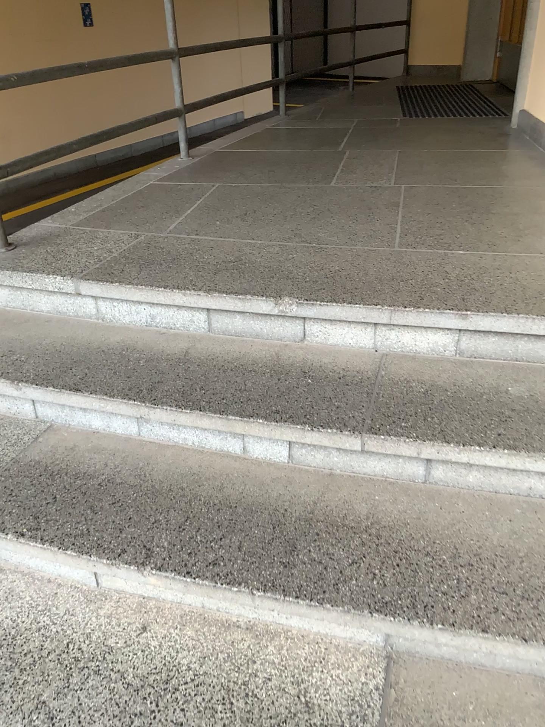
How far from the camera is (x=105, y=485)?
4.49 feet

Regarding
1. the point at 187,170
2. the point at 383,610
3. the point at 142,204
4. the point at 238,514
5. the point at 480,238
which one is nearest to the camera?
the point at 383,610

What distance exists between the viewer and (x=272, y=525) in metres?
1.24

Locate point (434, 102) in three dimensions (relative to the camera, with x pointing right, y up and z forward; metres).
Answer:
(1.24, 1.93, 4.60)

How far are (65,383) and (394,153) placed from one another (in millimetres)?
2134

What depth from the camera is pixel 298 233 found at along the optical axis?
77.2 inches

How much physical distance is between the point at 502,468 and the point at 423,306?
429 millimetres

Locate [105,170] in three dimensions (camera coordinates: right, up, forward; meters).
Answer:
(-0.68, 0.76, 2.48)

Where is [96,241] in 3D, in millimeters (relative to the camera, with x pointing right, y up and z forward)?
(-569, 372, 1967)

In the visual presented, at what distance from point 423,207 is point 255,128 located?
1949 millimetres

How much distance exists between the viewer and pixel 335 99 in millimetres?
4895

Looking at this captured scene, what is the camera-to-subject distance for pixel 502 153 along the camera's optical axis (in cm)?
290

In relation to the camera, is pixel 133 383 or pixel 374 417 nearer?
pixel 374 417

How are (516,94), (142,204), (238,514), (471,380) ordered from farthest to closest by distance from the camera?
(516,94) → (142,204) → (471,380) → (238,514)

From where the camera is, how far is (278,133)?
359 cm

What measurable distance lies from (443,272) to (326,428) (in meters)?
0.61

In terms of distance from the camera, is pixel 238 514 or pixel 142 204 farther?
pixel 142 204

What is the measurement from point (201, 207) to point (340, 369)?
106 cm

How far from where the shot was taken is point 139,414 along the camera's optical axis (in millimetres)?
1455

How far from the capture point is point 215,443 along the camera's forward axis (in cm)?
144

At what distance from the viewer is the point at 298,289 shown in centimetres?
158

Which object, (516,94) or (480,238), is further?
(516,94)

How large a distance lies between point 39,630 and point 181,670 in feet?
1.02
